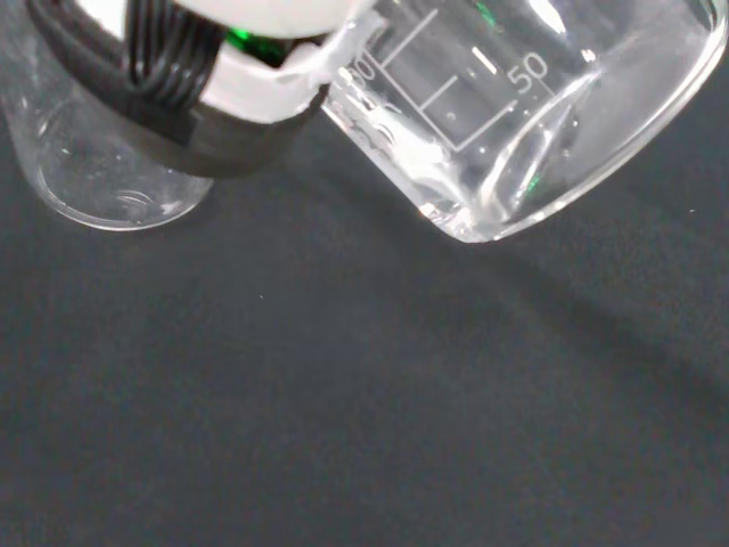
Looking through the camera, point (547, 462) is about 9 inches away.
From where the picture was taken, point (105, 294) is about 9 inches away.
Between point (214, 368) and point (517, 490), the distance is 4 inches.
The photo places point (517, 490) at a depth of 9 inches.
